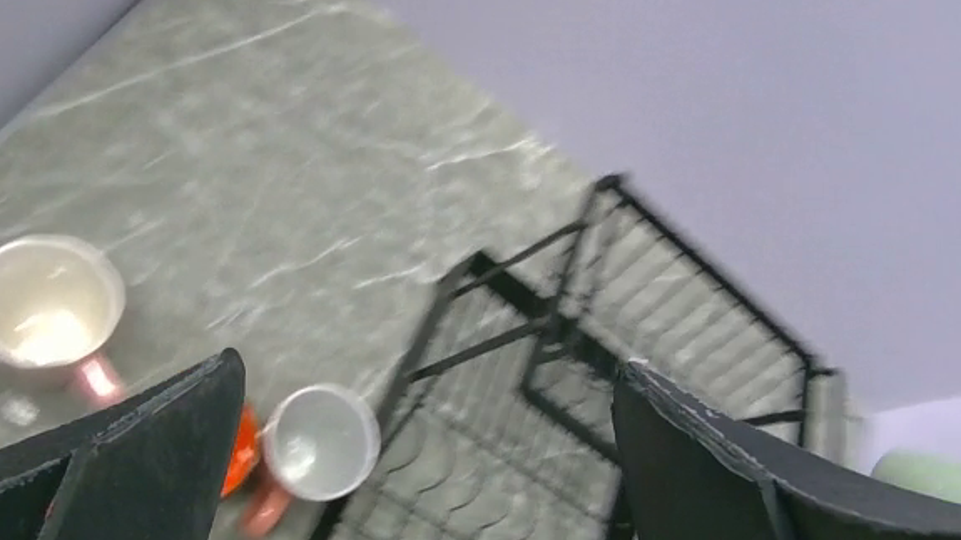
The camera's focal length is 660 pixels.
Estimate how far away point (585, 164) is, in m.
0.88
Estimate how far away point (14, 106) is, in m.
0.53
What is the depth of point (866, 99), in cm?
67.4
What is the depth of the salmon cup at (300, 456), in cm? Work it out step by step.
Physical size: about 7.4 cm
Edge pixels: (278, 409), (322, 501)
Size in pixels = sqrt((322 - 278)^2 + (501 - 409)^2) = 102 px
Depth = focal length * physical size / size in pixels = 660 * 7.4 / 102 = 47.9 cm
